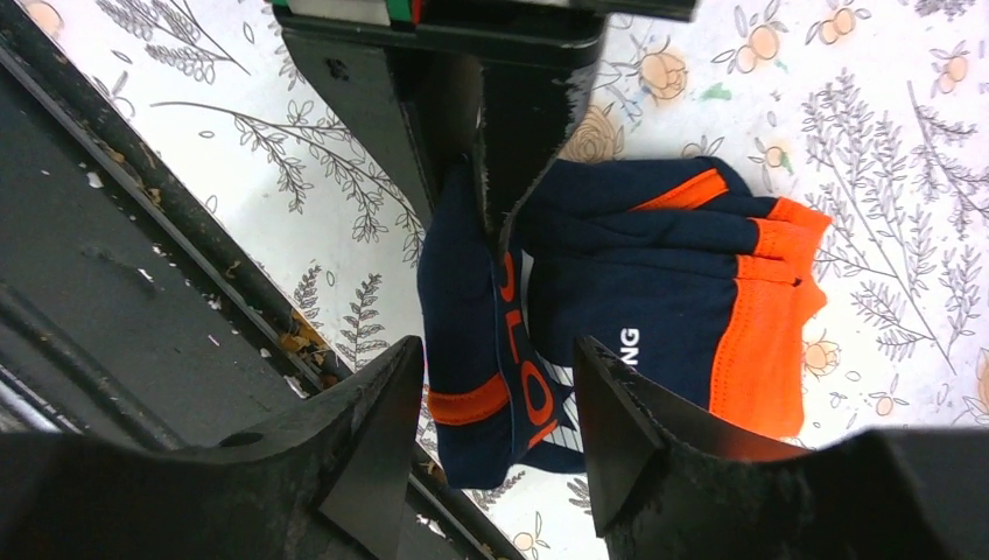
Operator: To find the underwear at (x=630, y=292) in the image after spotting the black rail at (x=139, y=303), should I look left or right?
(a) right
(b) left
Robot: a
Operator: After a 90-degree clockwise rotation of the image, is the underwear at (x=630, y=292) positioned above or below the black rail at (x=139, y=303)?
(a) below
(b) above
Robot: a
